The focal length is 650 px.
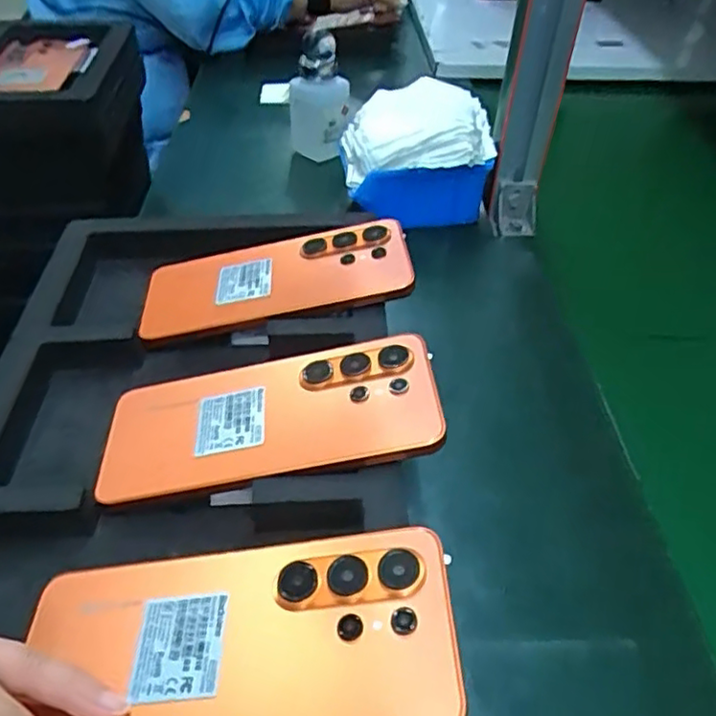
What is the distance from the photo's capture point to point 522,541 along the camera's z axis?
0.38m

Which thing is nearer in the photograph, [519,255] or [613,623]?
[613,623]

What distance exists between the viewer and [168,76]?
1173 mm

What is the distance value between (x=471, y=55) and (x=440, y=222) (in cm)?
54.7

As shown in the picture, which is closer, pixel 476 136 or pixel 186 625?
pixel 186 625

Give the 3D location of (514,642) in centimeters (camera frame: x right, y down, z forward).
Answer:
(8.1, 14.8, 33.4)

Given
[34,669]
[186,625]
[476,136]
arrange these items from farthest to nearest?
[476,136] > [186,625] > [34,669]

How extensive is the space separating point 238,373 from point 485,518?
171 mm

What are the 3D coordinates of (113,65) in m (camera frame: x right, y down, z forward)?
(-0.250, -0.299, 0.663)

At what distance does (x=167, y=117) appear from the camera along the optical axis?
1207 millimetres

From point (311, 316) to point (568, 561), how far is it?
206 mm

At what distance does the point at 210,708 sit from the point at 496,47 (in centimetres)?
101.6

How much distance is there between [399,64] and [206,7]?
33.3 cm

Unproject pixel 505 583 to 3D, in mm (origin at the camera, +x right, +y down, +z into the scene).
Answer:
(83, 126, 360)

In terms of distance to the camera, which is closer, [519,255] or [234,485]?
[234,485]

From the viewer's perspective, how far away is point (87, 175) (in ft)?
1.89

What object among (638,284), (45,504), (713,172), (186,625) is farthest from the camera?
(638,284)

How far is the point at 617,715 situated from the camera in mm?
308

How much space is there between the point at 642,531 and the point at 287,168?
605 millimetres

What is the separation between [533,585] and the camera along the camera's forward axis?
362 mm

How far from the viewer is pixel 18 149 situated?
0.57 metres

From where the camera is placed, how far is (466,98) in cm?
62.2

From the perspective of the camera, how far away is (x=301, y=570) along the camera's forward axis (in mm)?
253
